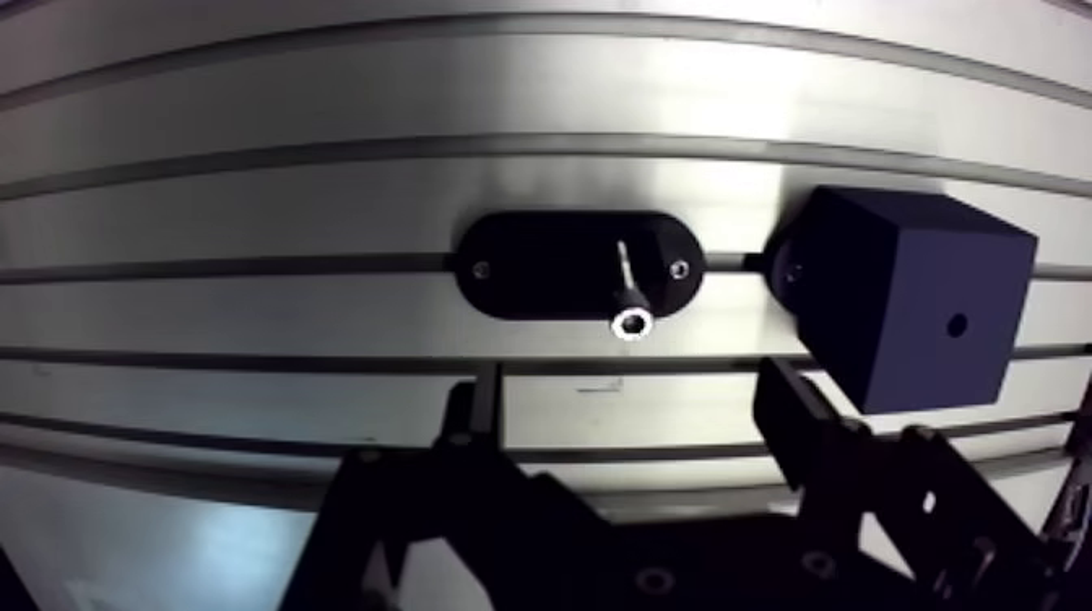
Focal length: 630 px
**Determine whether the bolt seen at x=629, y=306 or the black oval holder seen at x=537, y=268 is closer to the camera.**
the bolt

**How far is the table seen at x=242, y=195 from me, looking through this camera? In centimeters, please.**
25.6 centimeters

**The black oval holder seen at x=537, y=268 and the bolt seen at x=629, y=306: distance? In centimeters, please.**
4.9 centimeters

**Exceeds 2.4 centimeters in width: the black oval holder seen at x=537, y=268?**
yep

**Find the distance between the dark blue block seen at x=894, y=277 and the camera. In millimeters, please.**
189 millimeters

